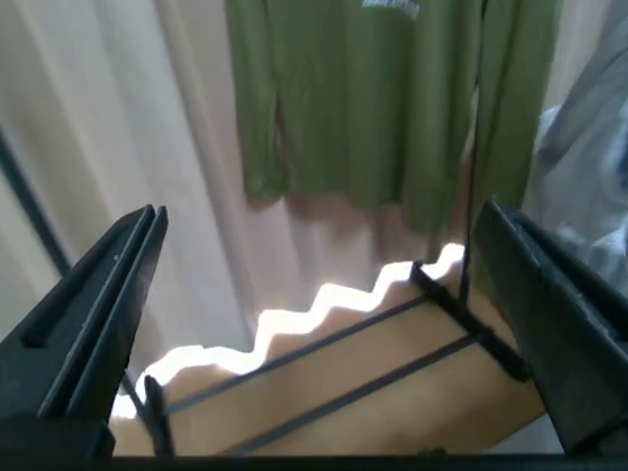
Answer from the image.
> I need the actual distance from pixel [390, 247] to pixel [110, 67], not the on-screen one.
That's roughly 0.713 metres.
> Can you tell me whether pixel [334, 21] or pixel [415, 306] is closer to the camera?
The closer one is pixel [334, 21].
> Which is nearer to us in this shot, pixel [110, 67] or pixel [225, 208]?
I'd say pixel [110, 67].
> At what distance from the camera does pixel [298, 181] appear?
Looks like 0.771 metres.
